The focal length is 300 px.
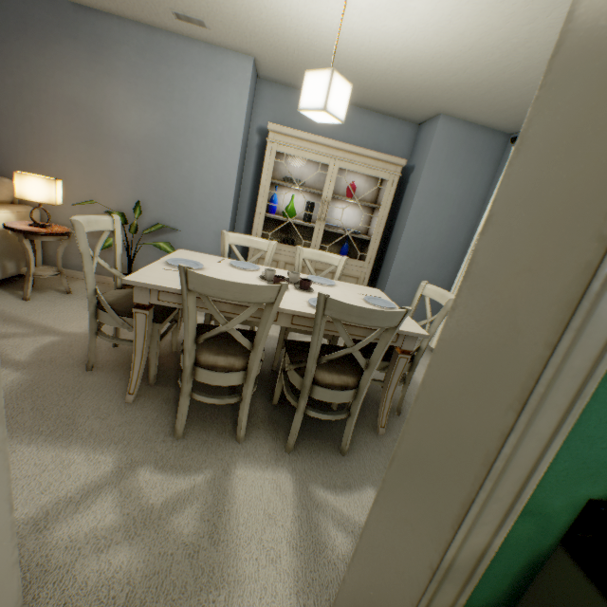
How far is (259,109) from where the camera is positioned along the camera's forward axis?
3447 mm

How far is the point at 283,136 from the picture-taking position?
3109mm

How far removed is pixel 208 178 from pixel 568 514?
11.3 feet

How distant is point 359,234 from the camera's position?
378 centimetres

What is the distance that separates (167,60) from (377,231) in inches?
104

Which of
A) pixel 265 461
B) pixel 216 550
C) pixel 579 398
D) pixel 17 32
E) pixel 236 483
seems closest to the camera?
pixel 579 398

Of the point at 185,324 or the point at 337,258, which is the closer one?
the point at 185,324

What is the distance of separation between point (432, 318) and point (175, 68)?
320 cm

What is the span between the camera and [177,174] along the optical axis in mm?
3131

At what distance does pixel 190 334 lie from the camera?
144 centimetres

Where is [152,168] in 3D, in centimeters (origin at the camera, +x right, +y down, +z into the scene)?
(-154, -138, 310)

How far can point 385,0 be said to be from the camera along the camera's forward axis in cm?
173

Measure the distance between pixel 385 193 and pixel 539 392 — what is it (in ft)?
10.8

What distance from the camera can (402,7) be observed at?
1749 mm

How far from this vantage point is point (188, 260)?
2.10m

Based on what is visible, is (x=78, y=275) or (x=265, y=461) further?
(x=78, y=275)

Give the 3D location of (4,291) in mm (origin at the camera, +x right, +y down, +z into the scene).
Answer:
(-2696, -107, 2734)

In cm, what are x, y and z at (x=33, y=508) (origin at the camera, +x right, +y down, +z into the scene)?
(-105, 80, 118)

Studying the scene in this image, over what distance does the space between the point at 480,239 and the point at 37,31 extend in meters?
4.09

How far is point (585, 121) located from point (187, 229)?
133 inches

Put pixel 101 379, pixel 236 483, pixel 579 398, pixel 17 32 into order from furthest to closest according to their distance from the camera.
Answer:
pixel 17 32 → pixel 101 379 → pixel 236 483 → pixel 579 398

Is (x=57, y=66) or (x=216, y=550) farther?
(x=57, y=66)

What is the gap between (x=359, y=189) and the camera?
3.71m
